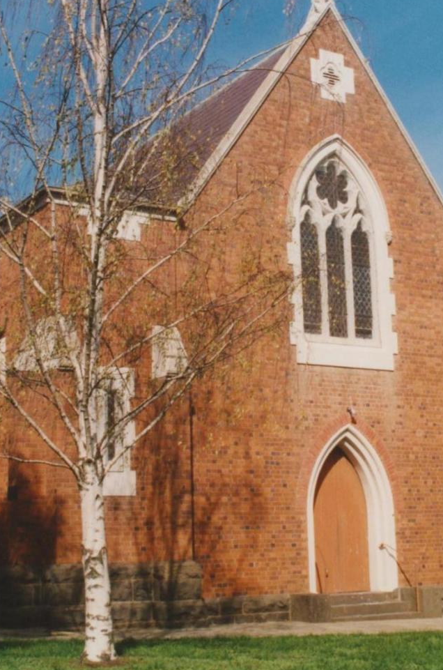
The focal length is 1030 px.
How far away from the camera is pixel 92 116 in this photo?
1082 centimetres

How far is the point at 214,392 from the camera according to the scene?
15.9 metres

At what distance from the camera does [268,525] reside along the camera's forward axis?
53.8ft

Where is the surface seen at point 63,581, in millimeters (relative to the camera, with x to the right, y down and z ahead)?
(-2174, 3373, 14343)

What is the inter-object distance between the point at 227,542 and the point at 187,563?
1.01 metres

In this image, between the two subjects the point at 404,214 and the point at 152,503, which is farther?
the point at 404,214

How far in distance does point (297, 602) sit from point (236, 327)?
6.55 meters

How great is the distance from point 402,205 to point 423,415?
3.91 metres

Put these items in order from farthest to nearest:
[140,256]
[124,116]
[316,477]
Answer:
[316,477] → [140,256] → [124,116]

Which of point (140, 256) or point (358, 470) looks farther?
point (358, 470)

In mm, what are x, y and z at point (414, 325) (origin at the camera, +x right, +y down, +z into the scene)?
(3514, -165, 18643)

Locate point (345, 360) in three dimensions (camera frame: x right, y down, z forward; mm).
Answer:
(2121, 440, 17637)

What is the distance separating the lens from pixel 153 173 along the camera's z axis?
1142 centimetres

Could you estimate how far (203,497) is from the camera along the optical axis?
1581 cm

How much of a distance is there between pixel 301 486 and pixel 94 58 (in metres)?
8.45

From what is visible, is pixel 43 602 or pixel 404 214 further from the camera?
pixel 404 214

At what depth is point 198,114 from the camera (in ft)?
69.1

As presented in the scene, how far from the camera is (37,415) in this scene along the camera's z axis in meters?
14.2

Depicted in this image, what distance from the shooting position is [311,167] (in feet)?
59.5

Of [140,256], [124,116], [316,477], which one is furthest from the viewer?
[316,477]

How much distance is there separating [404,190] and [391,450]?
488 centimetres

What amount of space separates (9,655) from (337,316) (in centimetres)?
911

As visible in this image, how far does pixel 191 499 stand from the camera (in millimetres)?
15596
